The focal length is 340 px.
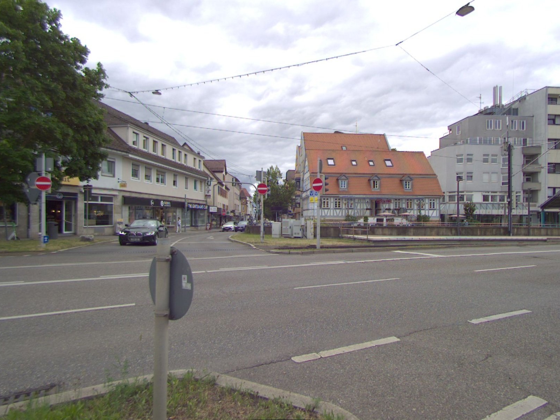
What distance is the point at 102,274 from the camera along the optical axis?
831 centimetres

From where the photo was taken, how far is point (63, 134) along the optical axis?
1627cm

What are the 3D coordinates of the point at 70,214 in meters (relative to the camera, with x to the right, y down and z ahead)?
(-15.76, 0.28, 26.15)

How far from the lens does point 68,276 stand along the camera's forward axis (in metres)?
8.14

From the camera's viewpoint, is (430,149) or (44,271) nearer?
(44,271)

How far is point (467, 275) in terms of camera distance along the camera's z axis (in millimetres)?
8560

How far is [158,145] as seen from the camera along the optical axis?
36.7 metres

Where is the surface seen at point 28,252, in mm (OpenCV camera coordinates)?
(-9538, 1554, 13232)

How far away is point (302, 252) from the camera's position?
46.1 ft

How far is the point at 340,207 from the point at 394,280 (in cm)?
3949

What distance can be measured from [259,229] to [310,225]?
5756 mm

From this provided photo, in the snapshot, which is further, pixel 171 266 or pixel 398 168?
pixel 398 168

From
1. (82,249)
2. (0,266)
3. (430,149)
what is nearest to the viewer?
(0,266)

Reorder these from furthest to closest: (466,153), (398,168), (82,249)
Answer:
(466,153)
(398,168)
(82,249)

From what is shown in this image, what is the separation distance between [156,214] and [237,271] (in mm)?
32721

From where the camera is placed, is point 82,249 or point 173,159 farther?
point 173,159

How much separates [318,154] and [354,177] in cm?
680

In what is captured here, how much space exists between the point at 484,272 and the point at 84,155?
19.2m

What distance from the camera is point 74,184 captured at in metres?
25.9

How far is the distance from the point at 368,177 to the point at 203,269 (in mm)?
42001

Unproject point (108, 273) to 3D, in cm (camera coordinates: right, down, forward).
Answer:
(-427, 152, 865)

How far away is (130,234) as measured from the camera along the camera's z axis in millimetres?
17834

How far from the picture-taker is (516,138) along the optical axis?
190 feet
